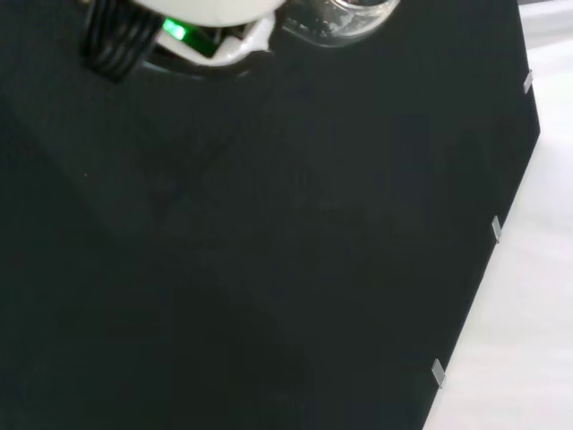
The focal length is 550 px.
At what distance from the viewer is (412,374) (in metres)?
0.669

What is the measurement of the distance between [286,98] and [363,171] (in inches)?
5.43

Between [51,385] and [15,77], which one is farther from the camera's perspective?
[51,385]

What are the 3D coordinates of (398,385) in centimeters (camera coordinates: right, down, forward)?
(12.8, 19.8, 64.1)

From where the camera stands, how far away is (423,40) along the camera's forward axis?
63.4 centimetres

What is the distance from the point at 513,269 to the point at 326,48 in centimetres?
50.9

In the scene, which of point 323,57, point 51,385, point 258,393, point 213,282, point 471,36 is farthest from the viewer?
point 471,36

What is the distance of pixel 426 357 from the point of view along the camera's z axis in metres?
0.696

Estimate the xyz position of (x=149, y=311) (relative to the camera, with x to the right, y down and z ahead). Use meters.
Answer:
(-0.092, 0.063, 0.360)

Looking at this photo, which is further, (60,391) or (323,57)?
(323,57)

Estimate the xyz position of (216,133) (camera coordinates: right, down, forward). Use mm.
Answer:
(-52, -60, 394)

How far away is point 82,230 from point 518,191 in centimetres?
79.8

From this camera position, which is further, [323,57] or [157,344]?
[323,57]

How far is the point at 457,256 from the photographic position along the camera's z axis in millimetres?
751

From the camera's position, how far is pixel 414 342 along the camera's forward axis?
668mm

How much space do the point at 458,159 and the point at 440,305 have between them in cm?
19.6

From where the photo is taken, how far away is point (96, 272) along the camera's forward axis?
0.328 meters

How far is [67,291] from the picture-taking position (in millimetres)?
315

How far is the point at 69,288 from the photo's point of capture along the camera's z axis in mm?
316

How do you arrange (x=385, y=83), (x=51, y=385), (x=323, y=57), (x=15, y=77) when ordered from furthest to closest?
(x=385, y=83) → (x=323, y=57) → (x=51, y=385) → (x=15, y=77)

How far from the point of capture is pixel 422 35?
62.9 cm

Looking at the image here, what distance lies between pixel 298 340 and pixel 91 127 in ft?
0.867

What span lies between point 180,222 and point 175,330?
0.244ft
